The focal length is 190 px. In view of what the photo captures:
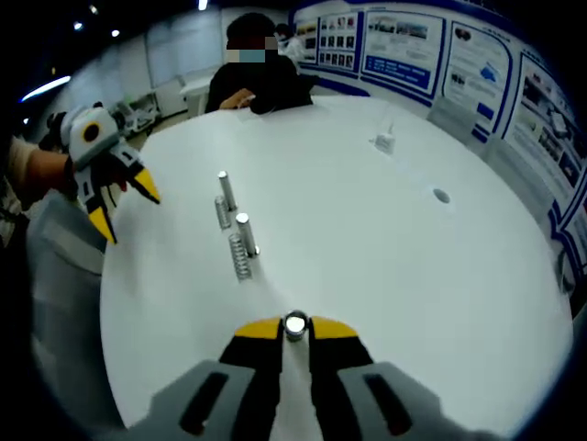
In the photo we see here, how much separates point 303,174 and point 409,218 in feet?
0.599

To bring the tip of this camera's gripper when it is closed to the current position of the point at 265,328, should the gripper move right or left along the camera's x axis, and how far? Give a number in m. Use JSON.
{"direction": "left", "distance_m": 0.019}

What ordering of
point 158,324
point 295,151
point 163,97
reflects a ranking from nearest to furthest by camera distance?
point 158,324
point 295,151
point 163,97

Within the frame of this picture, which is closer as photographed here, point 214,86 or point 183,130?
point 183,130

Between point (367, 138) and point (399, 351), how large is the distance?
450 millimetres

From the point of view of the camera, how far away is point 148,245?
0.694 feet

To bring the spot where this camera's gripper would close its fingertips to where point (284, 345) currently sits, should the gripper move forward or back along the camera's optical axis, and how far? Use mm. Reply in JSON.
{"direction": "forward", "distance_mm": 24}

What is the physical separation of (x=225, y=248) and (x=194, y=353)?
4.90 inches

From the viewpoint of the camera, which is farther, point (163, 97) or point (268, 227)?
point (163, 97)

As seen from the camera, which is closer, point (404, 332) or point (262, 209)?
point (404, 332)

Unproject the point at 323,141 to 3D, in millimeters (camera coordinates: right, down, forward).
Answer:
(58, -189, 395)

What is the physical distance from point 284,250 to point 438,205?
280 mm

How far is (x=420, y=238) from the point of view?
22.8 centimetres

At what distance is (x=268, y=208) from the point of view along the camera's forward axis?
0.844 feet

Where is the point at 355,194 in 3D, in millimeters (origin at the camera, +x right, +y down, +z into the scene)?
(89, -49, 280)

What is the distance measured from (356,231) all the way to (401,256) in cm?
6.6

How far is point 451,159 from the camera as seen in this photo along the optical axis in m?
0.416

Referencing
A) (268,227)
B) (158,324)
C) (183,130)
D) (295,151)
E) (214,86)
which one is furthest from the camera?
(214,86)

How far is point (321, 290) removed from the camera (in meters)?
0.185

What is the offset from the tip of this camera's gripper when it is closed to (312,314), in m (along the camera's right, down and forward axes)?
(0.011, 0.021, 0.044)

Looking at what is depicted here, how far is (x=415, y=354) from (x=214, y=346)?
0.646 feet

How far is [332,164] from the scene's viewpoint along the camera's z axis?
33.0cm

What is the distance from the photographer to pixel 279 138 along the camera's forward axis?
40.1cm

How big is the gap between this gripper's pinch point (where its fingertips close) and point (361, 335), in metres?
0.076

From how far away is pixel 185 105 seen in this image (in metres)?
3.129

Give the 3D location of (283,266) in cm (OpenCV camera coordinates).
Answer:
(-1.4, 4.3, 20.2)

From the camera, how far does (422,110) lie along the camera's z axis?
150.9 centimetres
